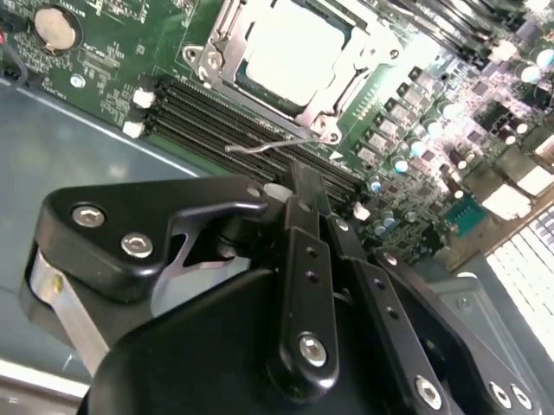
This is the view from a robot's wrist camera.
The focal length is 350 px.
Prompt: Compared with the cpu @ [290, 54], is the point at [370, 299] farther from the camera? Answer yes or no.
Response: no

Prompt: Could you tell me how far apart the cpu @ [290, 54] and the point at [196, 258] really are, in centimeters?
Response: 12.4

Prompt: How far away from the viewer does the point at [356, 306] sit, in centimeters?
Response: 8.7

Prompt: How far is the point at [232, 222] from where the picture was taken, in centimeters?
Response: 10.6

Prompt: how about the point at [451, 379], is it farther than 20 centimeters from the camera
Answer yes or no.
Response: no

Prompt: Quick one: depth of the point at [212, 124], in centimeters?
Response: 20.5

